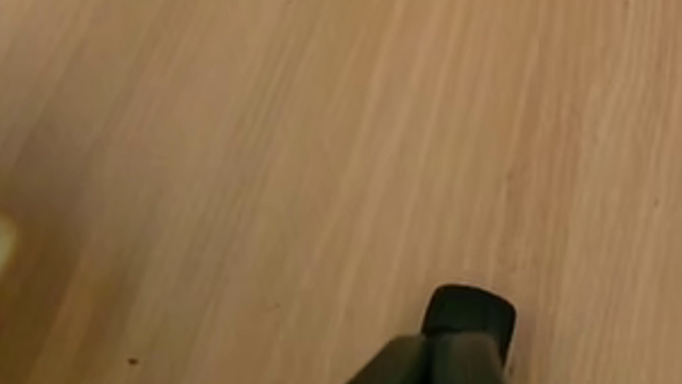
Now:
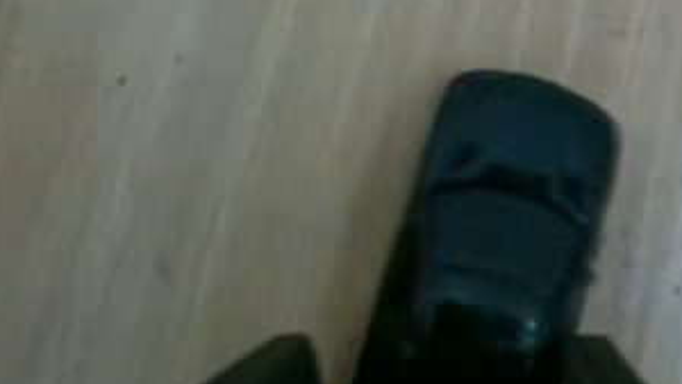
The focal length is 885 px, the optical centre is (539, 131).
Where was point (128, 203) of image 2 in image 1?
[280, 361]
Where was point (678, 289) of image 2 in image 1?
out of view
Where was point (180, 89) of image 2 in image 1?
[304, 305]
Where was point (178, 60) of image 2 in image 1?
[303, 292]
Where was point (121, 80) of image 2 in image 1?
[276, 303]
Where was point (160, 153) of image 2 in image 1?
[295, 336]
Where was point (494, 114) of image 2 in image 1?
[455, 298]
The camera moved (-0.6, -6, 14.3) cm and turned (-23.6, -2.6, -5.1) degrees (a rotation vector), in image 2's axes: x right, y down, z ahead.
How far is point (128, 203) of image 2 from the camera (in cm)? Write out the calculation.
In image 1: (280, 361)
Lens distortion: small
Corrected for the turn = (280, 361) rotated by (23.6, 2.6, 5.1) degrees = (324, -31)
Shift in y = -31 - 203 = -234 px
Pixels from centre = -31 - 131 = -162 px
Depth = (focal length * move down - pixels from centre * move ahead) / shift = (885 * (-6) - (-162) * 14.3) / (-234) = (-5310 - (-2316.6)) / (-234) = -2993.4 / (-234) = 12.8 cm
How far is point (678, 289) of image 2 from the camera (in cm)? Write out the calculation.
In image 1: out of view, so can't triangulate
Depth by eye: about 13.7 cm
